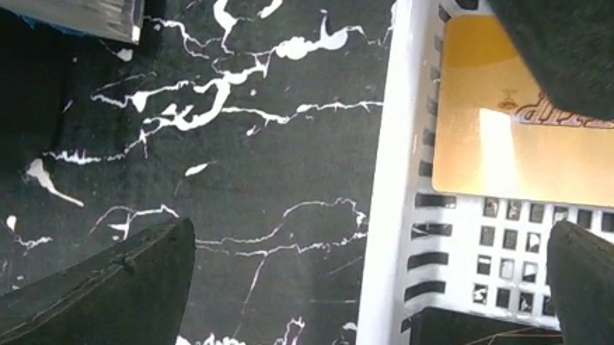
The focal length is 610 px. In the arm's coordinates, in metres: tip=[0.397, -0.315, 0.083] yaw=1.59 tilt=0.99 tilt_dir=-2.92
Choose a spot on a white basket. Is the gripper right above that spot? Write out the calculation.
White basket: at (426, 262)
Going straight down, the gripper lands at: (390, 232)
Error right in the picture ≈ 0.003 m
Error up in the picture ≈ -0.011 m
Picture right, in the arm's axes = (cos(yaw), sin(yaw)) = (cos(1.59), sin(1.59)) = (-0.019, 1.000)
Picture up, in the arm's axes = (-sin(yaw), cos(yaw)) = (-1.000, -0.019)
Move = error right × picture right + error up × picture up = 0.003 × (-0.019, 1.000) + (-0.011) × (-1.000, -0.019) = (0.011, 0.003) m
Target = tip + move = (0.397, -0.315) + (0.011, 0.003) = (0.408, -0.312) m
Distance to move = √(0.011² + 0.003²) = 0.011 m
Lined up (within 0.02 m)? 0.011 < 0.02, so yes
